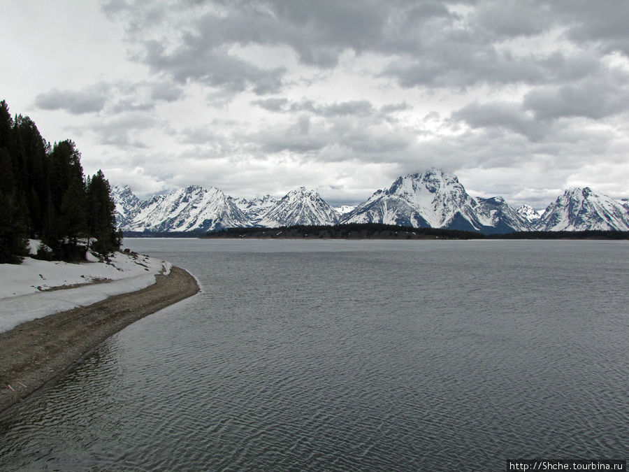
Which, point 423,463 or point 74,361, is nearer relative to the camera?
point 423,463

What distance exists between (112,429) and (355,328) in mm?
21387

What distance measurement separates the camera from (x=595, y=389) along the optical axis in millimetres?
20984

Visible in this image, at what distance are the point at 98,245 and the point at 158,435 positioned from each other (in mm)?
59859

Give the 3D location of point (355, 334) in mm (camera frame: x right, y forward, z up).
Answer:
(3145, 32281, -7580)

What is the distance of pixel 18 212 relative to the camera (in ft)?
180

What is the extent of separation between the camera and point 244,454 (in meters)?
14.8

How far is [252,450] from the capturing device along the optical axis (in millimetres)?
14984

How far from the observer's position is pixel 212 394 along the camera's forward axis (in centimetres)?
2006

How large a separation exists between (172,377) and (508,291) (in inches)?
1875

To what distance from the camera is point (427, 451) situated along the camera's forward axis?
1507 centimetres

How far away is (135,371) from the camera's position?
76.8 ft

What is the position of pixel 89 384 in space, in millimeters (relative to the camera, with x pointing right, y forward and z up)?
(-11555, 21516, -7596)

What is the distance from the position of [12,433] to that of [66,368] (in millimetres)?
8824

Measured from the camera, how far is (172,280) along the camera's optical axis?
205 ft

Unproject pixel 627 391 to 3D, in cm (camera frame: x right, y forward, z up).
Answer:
(1558, 2086, -771)

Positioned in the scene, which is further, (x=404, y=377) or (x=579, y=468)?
(x=404, y=377)

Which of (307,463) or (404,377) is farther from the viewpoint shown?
(404,377)

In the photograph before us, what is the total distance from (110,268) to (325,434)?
52.4m

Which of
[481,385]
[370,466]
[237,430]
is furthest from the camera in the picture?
[481,385]

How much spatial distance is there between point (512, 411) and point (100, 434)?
17.0m

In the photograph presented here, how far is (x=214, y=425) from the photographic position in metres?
16.9

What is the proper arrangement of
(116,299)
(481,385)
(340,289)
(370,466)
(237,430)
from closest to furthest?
(370,466), (237,430), (481,385), (116,299), (340,289)
